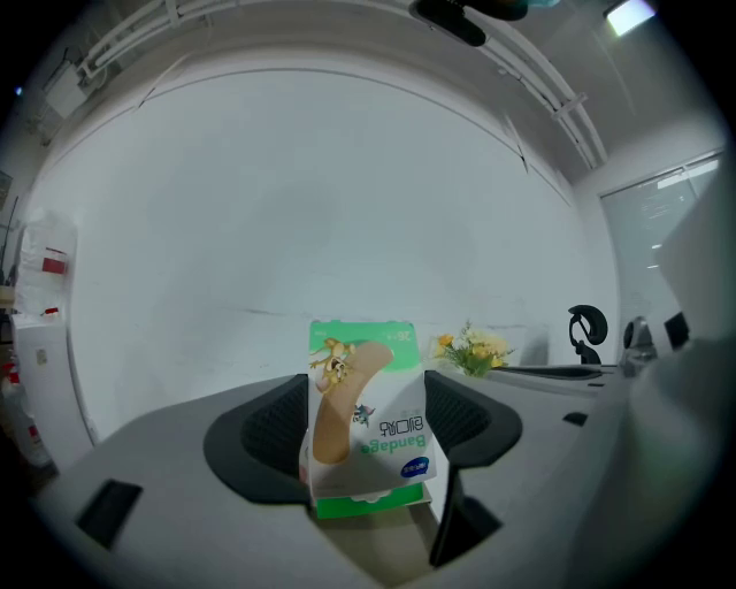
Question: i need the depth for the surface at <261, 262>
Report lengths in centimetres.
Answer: ~37.0 centimetres

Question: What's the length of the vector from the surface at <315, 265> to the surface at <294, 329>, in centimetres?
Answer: ~15.8 centimetres

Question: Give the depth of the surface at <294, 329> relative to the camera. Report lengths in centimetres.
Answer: ~37.7 centimetres

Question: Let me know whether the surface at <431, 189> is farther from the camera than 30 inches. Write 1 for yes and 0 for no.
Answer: 0

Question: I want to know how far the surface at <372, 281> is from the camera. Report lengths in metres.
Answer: ~0.429 metres

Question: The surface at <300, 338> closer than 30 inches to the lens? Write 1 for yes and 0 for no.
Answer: 1

